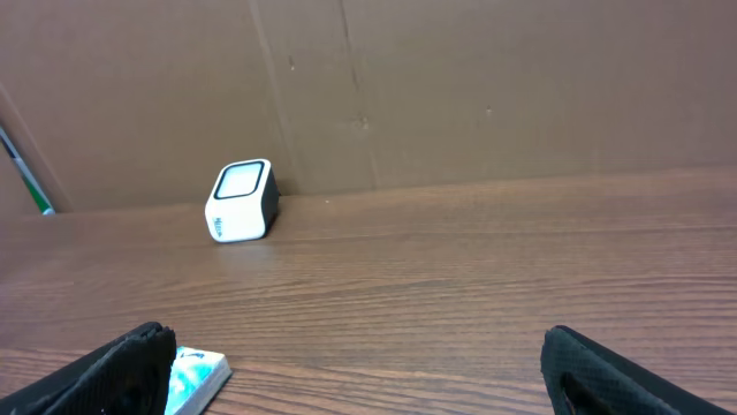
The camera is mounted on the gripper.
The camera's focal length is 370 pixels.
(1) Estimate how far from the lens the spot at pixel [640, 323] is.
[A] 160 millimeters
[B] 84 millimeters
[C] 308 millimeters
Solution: [C] 308 millimeters
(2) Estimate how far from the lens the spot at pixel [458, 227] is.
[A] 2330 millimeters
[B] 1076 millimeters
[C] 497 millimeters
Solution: [C] 497 millimeters
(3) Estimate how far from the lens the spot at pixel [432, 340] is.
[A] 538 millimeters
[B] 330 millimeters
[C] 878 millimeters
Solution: [B] 330 millimeters
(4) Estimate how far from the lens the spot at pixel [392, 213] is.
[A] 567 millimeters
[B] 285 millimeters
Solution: [A] 567 millimeters
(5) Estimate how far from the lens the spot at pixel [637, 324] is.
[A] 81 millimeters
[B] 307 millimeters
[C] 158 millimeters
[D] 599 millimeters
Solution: [B] 307 millimeters
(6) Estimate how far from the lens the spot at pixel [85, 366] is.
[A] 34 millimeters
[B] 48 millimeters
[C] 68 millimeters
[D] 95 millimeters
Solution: [C] 68 millimeters
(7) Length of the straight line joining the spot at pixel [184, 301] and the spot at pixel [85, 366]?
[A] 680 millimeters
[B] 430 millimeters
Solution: [B] 430 millimeters
